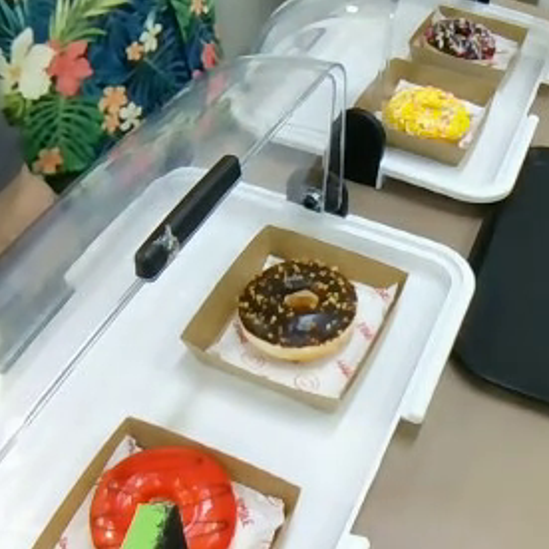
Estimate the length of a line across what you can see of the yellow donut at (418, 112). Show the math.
True span: about 8.9 cm
Edge pixels: (387, 104), (469, 120)
Apparent span = sqrt((469 - 387)^2 + (120 - 104)^2) = 84 px
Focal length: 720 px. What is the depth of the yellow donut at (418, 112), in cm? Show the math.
Distance = focal length * true span / apparent span = 720 * 8.9 / 84 = 76.3 cm
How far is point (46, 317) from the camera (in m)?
0.331
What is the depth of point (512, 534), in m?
0.467
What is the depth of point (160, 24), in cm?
66.9
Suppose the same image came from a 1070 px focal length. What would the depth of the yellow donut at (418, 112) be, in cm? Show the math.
Distance = focal length * true span / apparent span = 1070 * 8.9 / 84 = 113.4 cm
